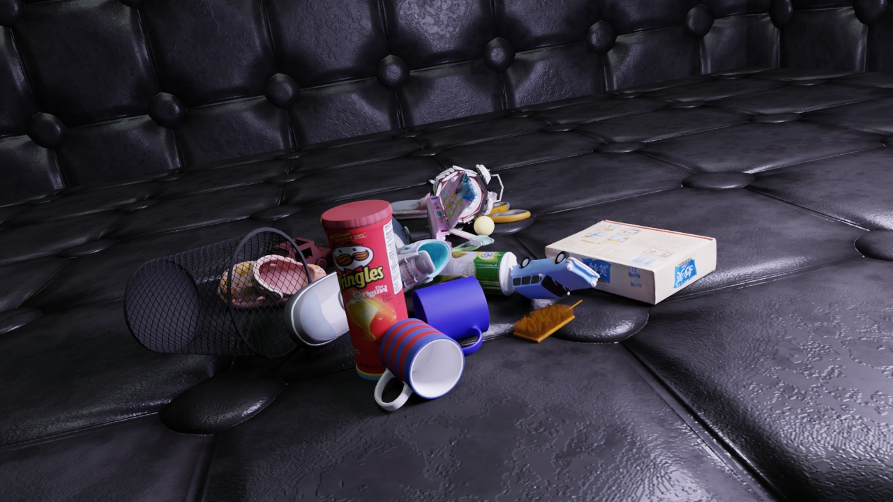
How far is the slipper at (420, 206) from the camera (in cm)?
150.1
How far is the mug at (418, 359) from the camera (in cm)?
76.0
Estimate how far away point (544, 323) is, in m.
0.875
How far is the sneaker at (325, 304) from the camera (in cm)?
92.8
